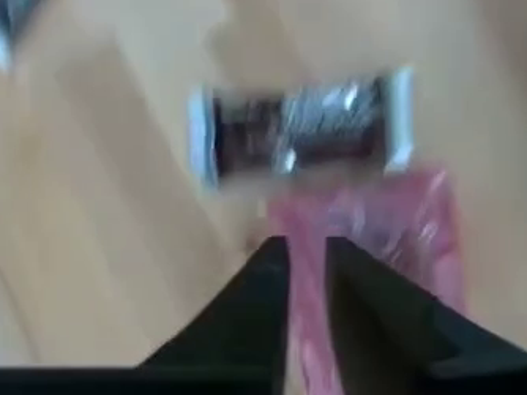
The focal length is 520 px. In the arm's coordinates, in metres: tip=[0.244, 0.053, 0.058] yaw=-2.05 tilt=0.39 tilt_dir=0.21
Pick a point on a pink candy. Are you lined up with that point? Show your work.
Pink candy: at (374, 237)
Where the gripper would land: (350, 221)
Offset right in the picture: about 0.008 m
Offset up in the picture: about -0.005 m
Picture right, in the arm's axes = (cos(yaw), sin(yaw)) = (cos(-2.05), sin(-2.05)) = (-0.461, -0.887)
Picture up, in the arm's axes = (-sin(yaw), cos(yaw)) = (0.887, -0.461)
Move = offset right * picture right + offset up * picture up = 0.008 * (-0.461, -0.887) + (-0.005) * (0.887, -0.461) = (-0.008, -0.005) m
New position = tip + move = (0.244, 0.053) + (-0.008, -0.005) = (0.236, 0.048) m
Length of the move = sqrt((-0.008)^2 + (-0.005)^2) = 0.009 m
Lined up (within 0.02 m)? 0.009 < 0.02, so yes
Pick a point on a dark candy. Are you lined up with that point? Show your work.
Dark candy: at (303, 130)
Where the gripper would land: (350, 221)
Offset right in the picture: about -0.016 m
Offset up in the picture: about 0.030 m
Picture right, in the arm's axes = (cos(yaw), sin(yaw)) = (cos(-2.05), sin(-2.05)) = (-0.461, -0.887)
Picture up, in the arm's axes = (-sin(yaw), cos(yaw)) = (0.887, -0.461)
Move = offset right * picture right + offset up * picture up = -0.016 * (-0.461, -0.887) + 0.030 * (0.887, -0.461) = (0.034, 0.000) m
New position = tip + move = (0.244, 0.053) + (0.034, 0.000) = (0.278, 0.053) m
Length of the move = sqrt(0.034^2 + 0.000^2) = 0.034 m
Lined up (within 0.02 m)? 0.034 >= 0.02, so no
